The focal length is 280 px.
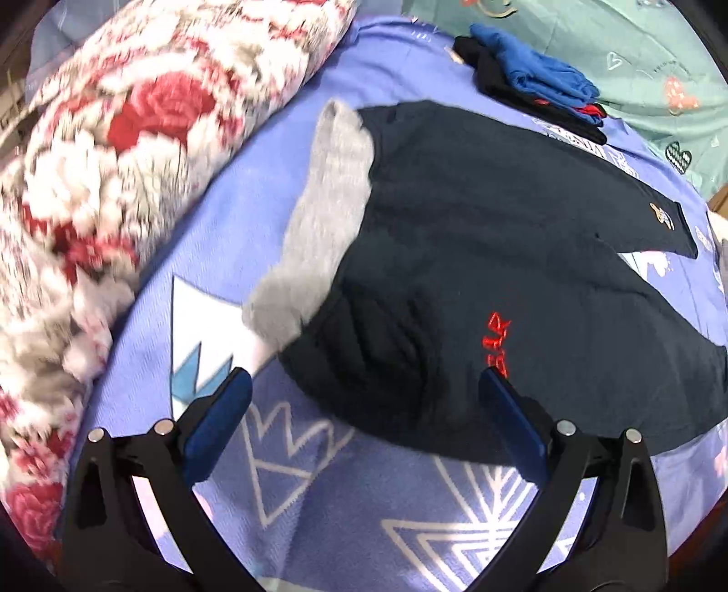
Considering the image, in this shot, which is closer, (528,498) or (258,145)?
(528,498)

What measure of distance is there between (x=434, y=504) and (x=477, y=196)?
0.658 ft

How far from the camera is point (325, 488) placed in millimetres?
103

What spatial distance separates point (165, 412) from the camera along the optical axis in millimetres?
115

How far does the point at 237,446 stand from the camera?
0.111 metres

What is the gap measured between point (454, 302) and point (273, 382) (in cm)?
10.7

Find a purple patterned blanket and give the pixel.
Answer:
[364,497]

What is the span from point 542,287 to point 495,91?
11.24 inches

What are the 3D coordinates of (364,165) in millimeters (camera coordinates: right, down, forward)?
(1, -88, 185)

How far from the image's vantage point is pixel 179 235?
0.536 ft

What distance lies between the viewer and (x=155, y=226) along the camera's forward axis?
133 millimetres

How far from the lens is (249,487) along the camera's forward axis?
0.099 m

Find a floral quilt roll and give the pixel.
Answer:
(118,146)

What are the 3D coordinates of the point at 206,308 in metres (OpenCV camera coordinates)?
(-0.094, 0.011, 0.150)

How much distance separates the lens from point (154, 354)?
5.04 inches

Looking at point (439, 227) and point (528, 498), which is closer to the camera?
point (528, 498)

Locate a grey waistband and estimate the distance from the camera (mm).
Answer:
(323, 214), 163 mm

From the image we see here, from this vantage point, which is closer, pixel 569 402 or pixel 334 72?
pixel 569 402

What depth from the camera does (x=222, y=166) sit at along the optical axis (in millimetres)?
189

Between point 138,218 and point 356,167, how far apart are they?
147 millimetres
